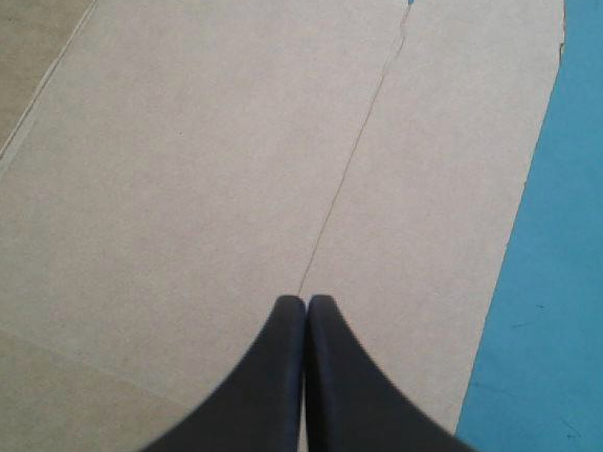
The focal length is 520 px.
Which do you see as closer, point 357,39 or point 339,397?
point 339,397

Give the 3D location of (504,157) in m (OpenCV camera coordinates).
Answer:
(0.119, -0.041, 0.305)

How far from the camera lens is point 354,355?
0.093 m

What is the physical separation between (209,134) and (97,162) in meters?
0.066

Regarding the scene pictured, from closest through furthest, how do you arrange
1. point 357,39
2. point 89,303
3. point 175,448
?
point 175,448 < point 89,303 < point 357,39

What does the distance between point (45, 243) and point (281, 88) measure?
0.161m

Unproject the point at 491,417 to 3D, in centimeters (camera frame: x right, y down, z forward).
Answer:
(9.7, 9.7, 27.2)

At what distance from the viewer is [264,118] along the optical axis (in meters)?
0.308

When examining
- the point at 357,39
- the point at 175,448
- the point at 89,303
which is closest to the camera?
the point at 175,448

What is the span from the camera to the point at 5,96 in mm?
306

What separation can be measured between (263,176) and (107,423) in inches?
5.97

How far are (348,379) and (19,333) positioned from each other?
0.811 ft

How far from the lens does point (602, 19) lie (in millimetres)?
328

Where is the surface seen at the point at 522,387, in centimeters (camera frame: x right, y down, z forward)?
(11.4, 8.3, 27.6)

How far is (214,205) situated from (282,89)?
0.274 feet

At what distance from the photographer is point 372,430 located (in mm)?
71

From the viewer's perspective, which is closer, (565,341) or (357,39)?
(565,341)

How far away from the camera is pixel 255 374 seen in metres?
0.086

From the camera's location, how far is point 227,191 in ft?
0.973

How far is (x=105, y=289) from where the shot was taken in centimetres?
28.2

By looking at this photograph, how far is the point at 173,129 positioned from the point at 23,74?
98 mm

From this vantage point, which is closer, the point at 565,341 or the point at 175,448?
the point at 175,448

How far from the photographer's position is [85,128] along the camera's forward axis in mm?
303
